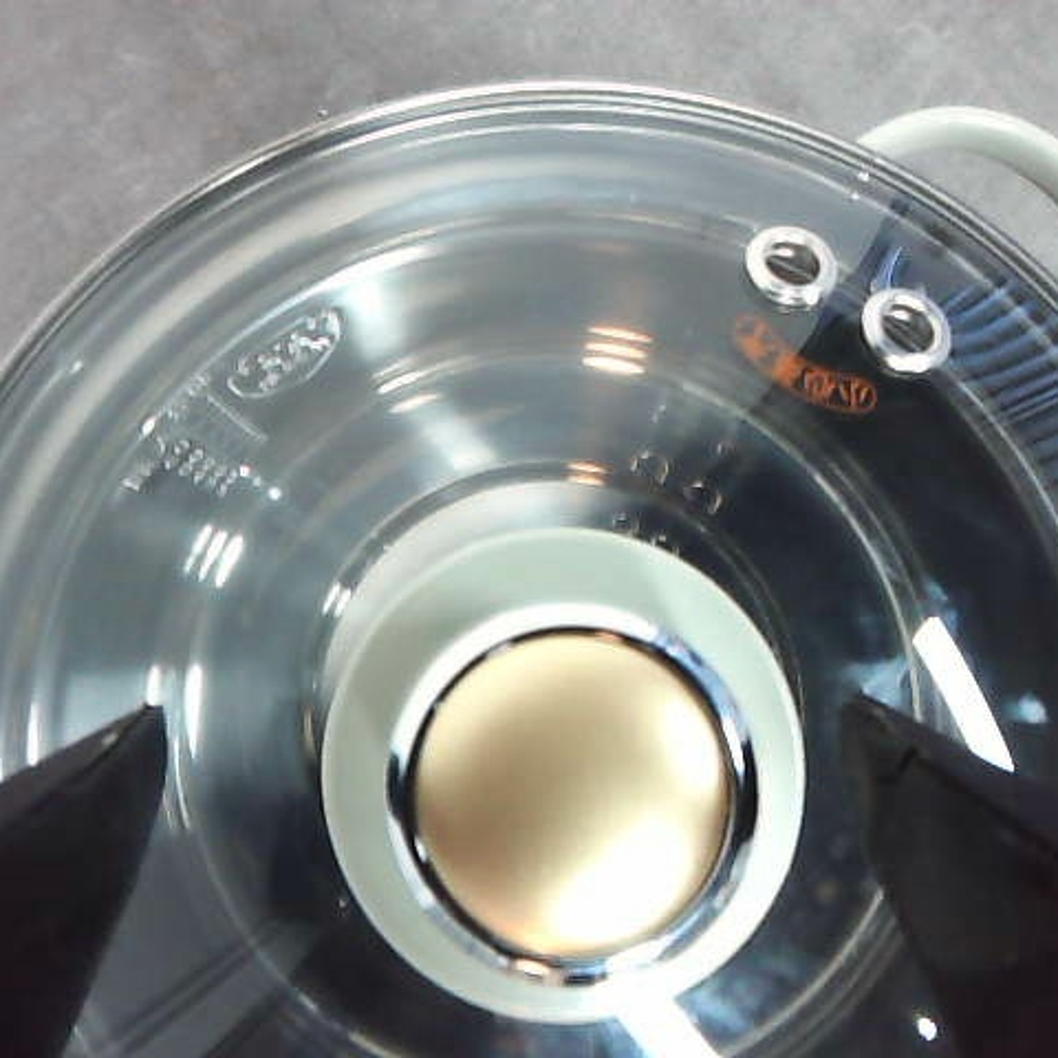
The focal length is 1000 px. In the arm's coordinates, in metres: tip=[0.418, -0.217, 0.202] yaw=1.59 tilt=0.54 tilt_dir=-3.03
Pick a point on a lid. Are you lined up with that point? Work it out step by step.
Lid: at (512, 554)
Spot straight below the gripper: (505, 732)
Error right in the picture ≈ 0.001 m
Error up in the picture ≈ 0.024 m
Picture right, in the arm's axes = (cos(yaw), sin(yaw)) = (cos(1.59), sin(1.59)) = (-0.019, 1.000)
Picture up, in the arm's axes = (-sin(yaw), cos(yaw)) = (-1.000, -0.019)
Move = error right * picture right + error up * picture up = 0.001 * (-0.019, 1.000) + 0.024 * (-1.000, -0.019) = (-0.024, 0.001) m
Target = tip + move = (0.418, -0.217) + (-0.024, 0.001) = (0.394, -0.216) m
Length of the move = sqrt((-0.024)^2 + 0.001^2) = 0.024 m
Lined up (within 0.02 m)? 0.024 >= 0.02, so no
